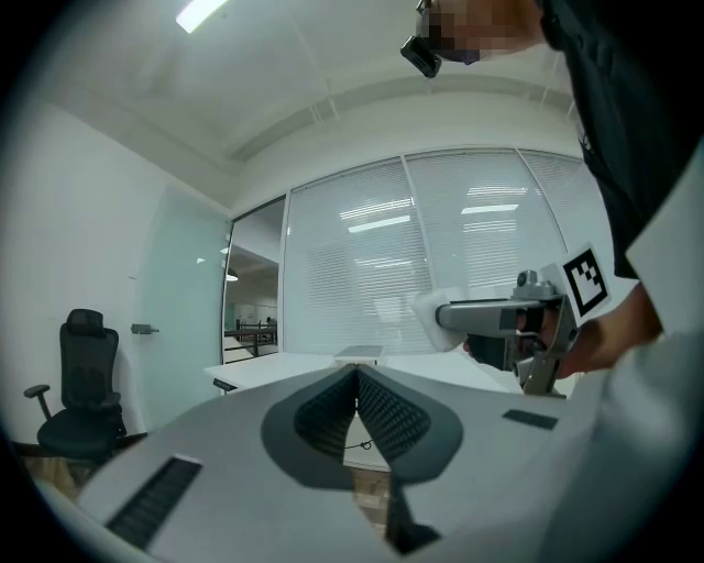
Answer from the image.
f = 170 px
**What's the distance from my viewpoint to the spot at pixel (343, 233), in m? Digits only.**
1.143

**Straight-line distance, the spot at pixel (274, 236) to the spot at pixel (382, 240), in m? Digits only.**
1.951

**Give me the direct distance from the spot at pixel (294, 342) to the spot at pixel (329, 354). (Unit: m) Digits only.**
0.282

**What is the depth value of the spot at pixel (382, 240), in m? Digits only.**
1.050

**For this image, is the spot at pixel (294, 342) less than 0.5 m away from the camera?**
No

**Depth of the spot at pixel (213, 187) from the viewer, in m? Digits only.**
1.406

